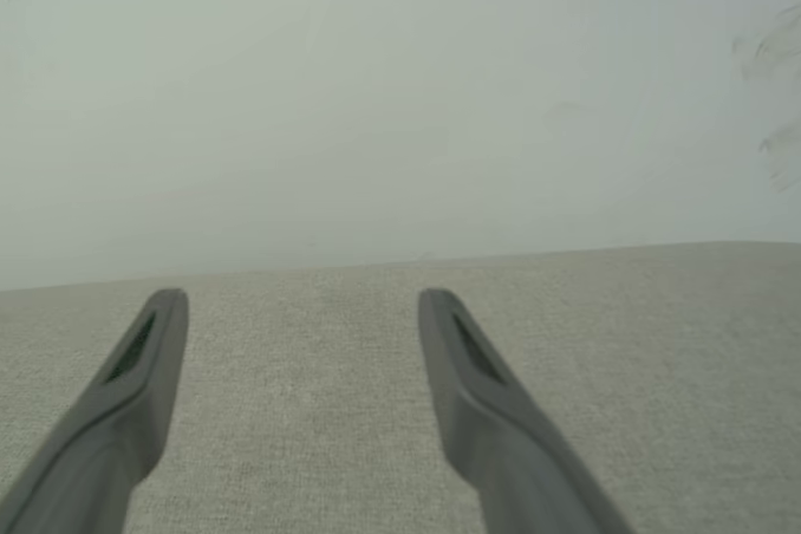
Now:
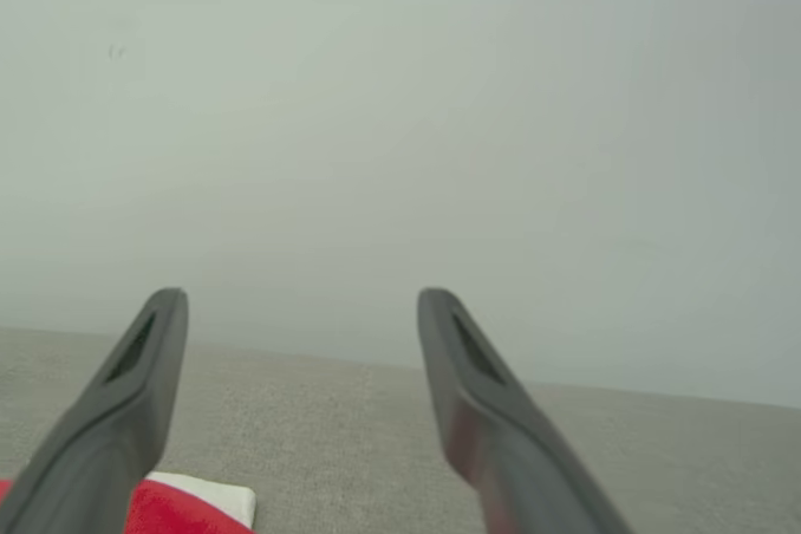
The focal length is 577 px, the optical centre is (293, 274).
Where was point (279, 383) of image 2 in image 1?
[228, 298]
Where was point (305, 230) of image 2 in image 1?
[242, 150]
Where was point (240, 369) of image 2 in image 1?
[189, 292]
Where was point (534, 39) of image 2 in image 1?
out of view
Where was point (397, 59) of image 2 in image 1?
out of view
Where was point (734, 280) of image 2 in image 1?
[671, 129]
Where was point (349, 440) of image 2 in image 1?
[297, 336]
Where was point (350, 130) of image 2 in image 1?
[268, 36]
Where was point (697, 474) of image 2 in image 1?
[638, 312]
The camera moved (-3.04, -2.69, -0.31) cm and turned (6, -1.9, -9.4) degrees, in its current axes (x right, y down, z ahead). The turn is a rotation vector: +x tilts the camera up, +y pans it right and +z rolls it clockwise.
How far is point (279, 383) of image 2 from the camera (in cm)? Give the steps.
Same point in image 1: (228, 298)
Lens distortion: small
Without the rotation = (228, 298) rotated by (-6, 1.9, 9.4) degrees = (239, 349)
Shift in x = 239 − 279 = -40 px
Pixels from centre = 239 − 293 = -54 px
Depth = (focal length × move right − pixels from centre × move ahead) / shift = (577 × (-3.04) − (-54) × (-0.31)) / (-40) = (-1754.08 − 16.74) / (-40) = -1770.82 / (-40) = 44.3 cm
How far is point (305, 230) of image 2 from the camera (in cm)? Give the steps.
Same point in image 1: (242, 150)
Lens distortion: small
Without the rotation = (242, 150) rotated by (-6, 1.9, 9.4) degrees = (278, 207)
Shift in x = 278 − 305 = -27 px
Pixels from centre = 278 − 293 = -15 px
Depth = (focal length × move right − pixels from centre × move ahead) / shift = (577 × (-3.04) − (-15) × (-0.31)) / (-27) = (-1754.08 − 4.65) / (-27) = -1758.73 / (-27) = 65.1 cm
